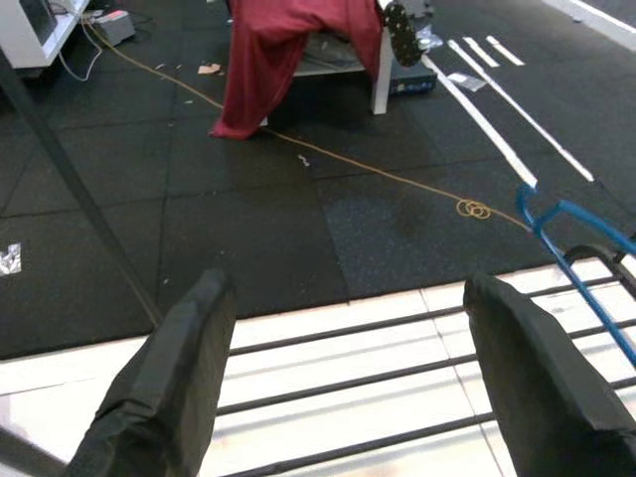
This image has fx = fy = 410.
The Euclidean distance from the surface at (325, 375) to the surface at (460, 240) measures 0.509 m.
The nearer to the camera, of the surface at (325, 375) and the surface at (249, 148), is the surface at (325, 375).
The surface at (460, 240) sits 1.073 m from the camera.
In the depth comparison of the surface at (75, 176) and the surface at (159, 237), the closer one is the surface at (75, 176).
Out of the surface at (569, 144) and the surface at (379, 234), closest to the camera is the surface at (379, 234).
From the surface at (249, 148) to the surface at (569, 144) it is 1.079 m.
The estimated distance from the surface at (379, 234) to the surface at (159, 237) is 0.568 m.
